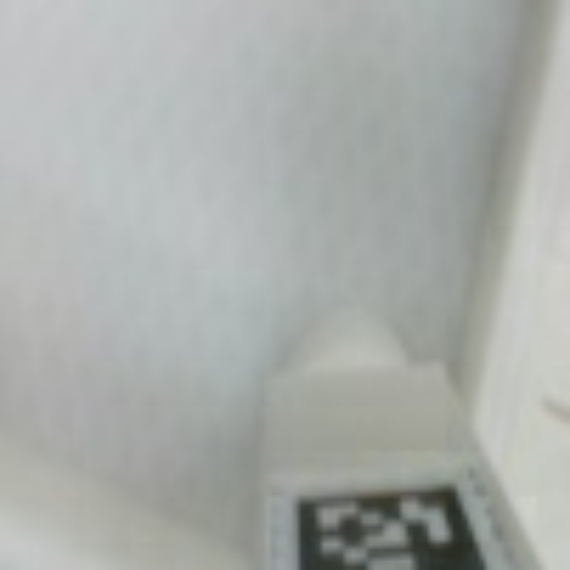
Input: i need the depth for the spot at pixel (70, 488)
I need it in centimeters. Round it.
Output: I'd estimate 19 centimeters.
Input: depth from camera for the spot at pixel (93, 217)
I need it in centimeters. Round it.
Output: The depth is 19 centimeters.
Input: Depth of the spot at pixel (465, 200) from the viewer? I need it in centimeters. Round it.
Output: 18 centimeters, roughly.
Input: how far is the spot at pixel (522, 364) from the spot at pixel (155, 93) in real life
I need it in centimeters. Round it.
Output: Roughly 8 centimeters in a straight line.
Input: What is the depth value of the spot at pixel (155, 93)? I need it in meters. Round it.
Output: It's about 0.18 meters away.
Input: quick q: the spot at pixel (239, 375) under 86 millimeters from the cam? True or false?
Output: false
